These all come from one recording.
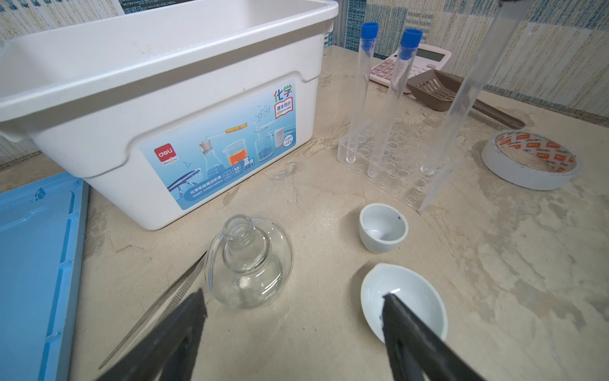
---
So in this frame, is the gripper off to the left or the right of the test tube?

Left.

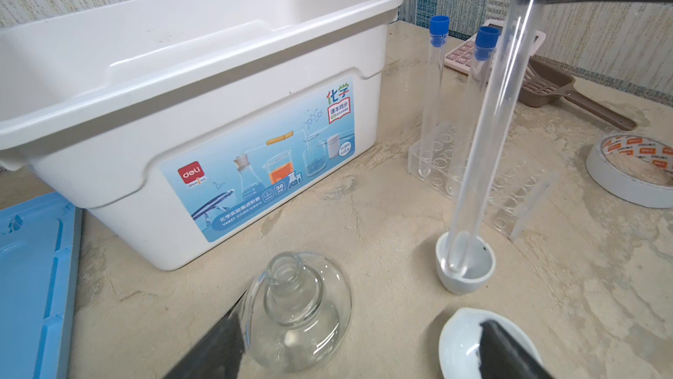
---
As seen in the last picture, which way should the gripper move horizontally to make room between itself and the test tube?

Left.

